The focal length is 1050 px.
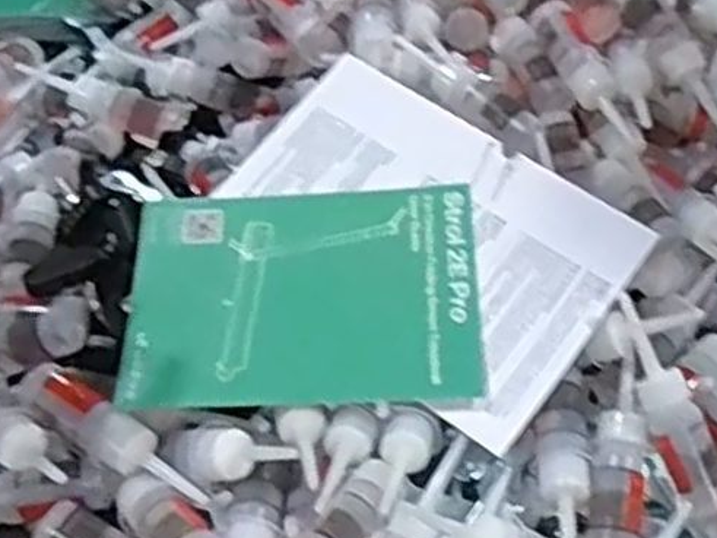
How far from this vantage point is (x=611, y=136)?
0.604 m

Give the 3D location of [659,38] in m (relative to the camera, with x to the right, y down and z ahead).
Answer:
(0.179, -0.137, 0.608)

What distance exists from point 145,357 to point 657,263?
273 mm

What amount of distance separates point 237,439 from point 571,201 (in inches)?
8.25

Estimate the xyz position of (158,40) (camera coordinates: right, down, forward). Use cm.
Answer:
(-14.0, -16.3, 75.8)

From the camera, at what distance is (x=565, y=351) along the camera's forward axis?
1.681ft

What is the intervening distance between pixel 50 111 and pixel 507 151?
1.145 feet

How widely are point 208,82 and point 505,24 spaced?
209mm

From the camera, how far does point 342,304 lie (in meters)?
0.536

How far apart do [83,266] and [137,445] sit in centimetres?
13.1

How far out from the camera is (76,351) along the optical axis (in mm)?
570

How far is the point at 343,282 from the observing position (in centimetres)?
54.3

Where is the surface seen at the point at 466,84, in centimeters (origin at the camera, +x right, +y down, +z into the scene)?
(6.3, -10.6, 59.5)

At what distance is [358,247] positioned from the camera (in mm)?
552

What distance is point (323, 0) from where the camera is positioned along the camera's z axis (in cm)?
69.8

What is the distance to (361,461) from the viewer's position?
0.504 m

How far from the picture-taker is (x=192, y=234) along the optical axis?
0.565 m
